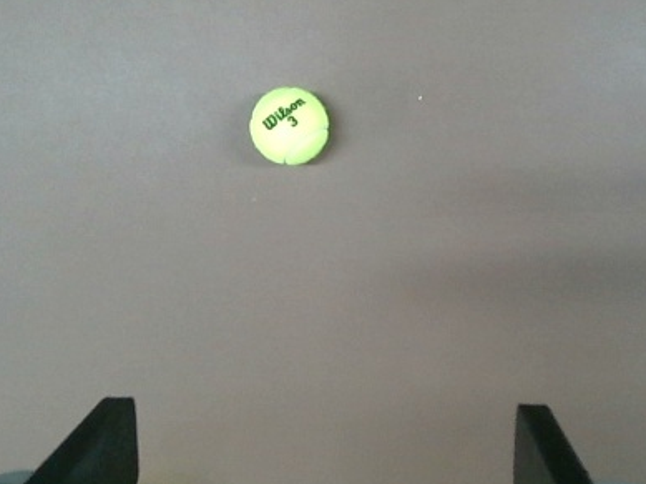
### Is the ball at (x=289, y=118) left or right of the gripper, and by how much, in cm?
5.6 left

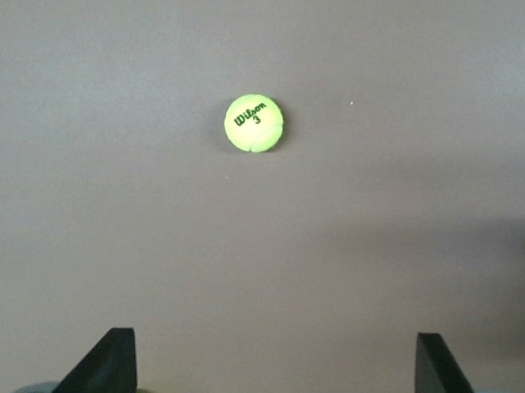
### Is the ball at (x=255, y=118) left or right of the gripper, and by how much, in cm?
4.8 left

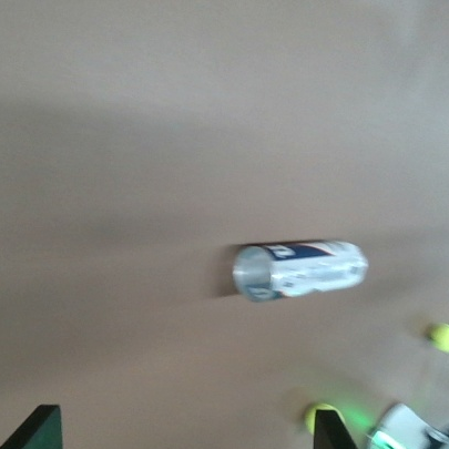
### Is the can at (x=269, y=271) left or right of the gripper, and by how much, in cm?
8.1 right

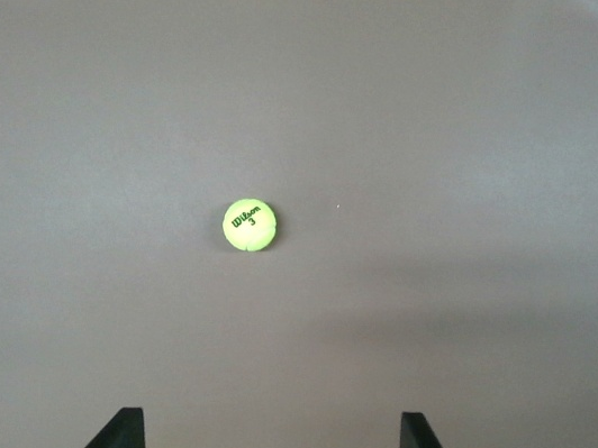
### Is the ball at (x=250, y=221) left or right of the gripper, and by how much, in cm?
5.3 left

